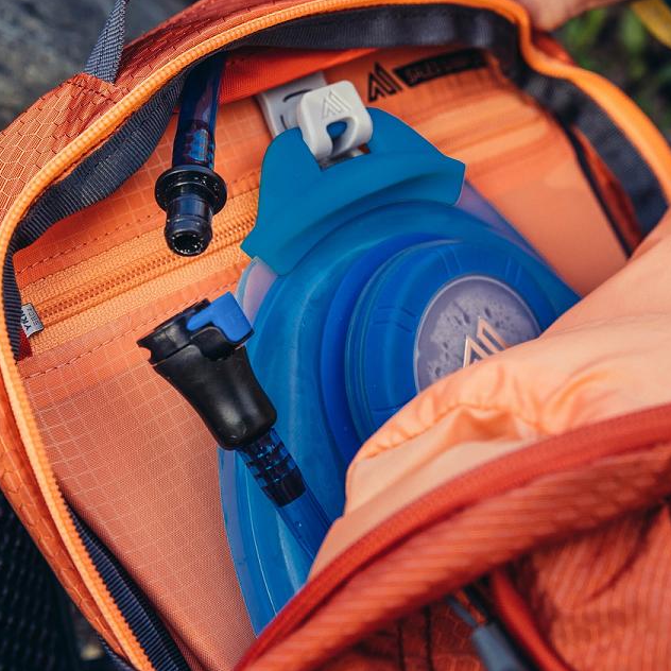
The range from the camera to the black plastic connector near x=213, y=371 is 60 centimeters.
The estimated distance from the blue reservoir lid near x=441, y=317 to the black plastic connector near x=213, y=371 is 12 centimeters.
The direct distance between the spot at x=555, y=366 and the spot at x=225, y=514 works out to 16 centimeters.
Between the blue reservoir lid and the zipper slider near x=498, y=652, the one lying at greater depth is the blue reservoir lid.
